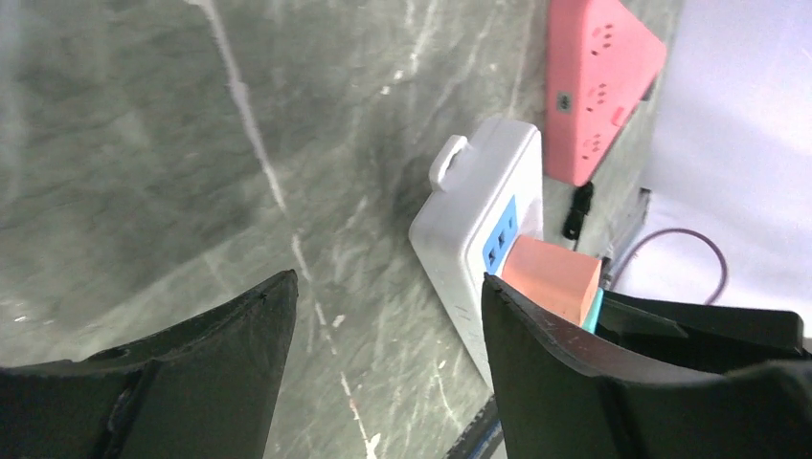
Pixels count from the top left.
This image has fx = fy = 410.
### Scanning sideways across the image, starting from which edge, right or left, would the pink power strip at pixel 604,50 turn up later?
left

### Which direction, right or left, do you sweep the pink power strip at pixel 604,50 to get it farther from the gripper, as the camera sees it?
right

### Once the picture is rotated 180 degrees, which would have the larger top-origin y pixel value, the pink power strip at pixel 604,50 or the white power strip at pixel 481,209?
the pink power strip

